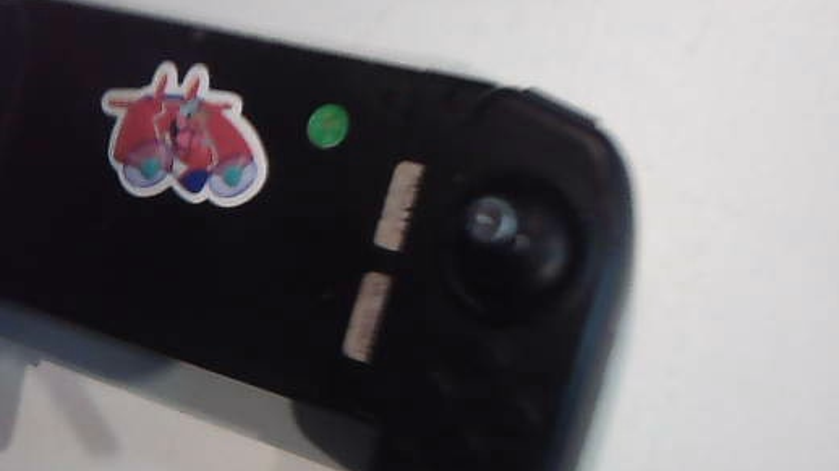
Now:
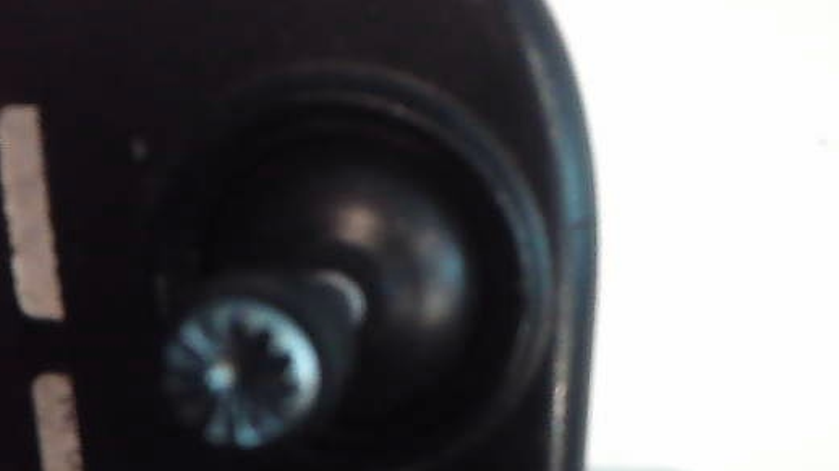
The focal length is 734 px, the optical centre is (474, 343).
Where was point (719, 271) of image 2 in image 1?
[781, 282]
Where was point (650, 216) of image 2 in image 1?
[746, 243]
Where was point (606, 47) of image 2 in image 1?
[739, 150]
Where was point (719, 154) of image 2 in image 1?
[791, 216]
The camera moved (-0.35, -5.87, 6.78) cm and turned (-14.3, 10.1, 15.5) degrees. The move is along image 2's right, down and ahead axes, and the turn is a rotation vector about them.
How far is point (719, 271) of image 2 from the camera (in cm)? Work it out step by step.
In image 1: (781, 282)
Lens distortion: small
With the camera's turn undone = (781, 282) rotated by (14.3, -10.1, -15.5) degrees = (602, 35)
Disparity in y = 35 - 271 = -236 px
Pixels from centre = 35 - 343 = -308 px
Depth = (focal length × move down - pixels from centre × move ahead) / disparity = (734 × (-5.87) - (-308) × 6.78) / (-236) = (-4308.58 - (-2088.24)) / (-236) = -2220.34 / (-236) = 9.4 cm
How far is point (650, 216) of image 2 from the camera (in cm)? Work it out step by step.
In image 1: (746, 243)
Lens distortion: small
With the camera's turn undone = (746, 243) rotated by (14.3, -10.1, -15.5) degrees = (560, 1)
Disparity in y = 1 - 216 = -215 px
Pixels from centre = 1 - 343 = -342 px
Depth = (focal length × move down - pixels from centre × move ahead) / disparity = (734 × (-5.87) - (-342) × 6.78) / (-215) = (-4308.58 - (-2318.76)) / (-215) = -1989.82 / (-215) = 9.3 cm
